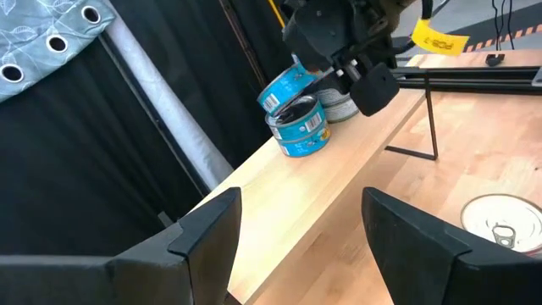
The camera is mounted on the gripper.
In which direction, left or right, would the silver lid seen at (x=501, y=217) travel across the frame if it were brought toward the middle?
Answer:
left
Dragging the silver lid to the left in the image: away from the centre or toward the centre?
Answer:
toward the centre
